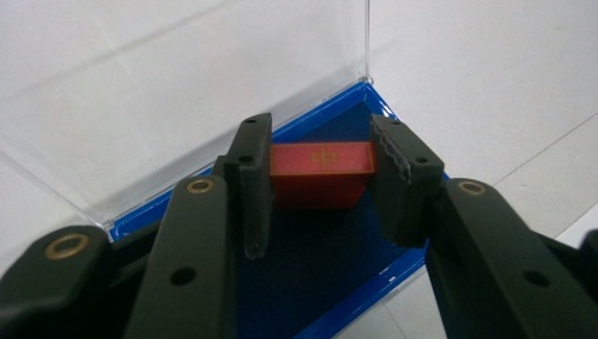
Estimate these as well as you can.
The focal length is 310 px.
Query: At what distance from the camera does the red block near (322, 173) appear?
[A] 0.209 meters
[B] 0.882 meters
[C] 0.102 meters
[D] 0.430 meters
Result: [C] 0.102 meters
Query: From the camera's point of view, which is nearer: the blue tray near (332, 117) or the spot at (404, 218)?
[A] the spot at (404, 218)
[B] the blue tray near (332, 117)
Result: [A] the spot at (404, 218)
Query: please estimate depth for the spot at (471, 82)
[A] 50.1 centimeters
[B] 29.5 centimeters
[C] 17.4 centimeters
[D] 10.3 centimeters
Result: [C] 17.4 centimeters
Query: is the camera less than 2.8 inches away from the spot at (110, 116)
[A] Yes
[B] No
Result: [B] No
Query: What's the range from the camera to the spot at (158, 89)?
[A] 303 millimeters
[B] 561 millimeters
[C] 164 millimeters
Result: [C] 164 millimeters
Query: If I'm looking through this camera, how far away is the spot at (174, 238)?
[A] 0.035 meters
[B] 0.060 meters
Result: [B] 0.060 meters
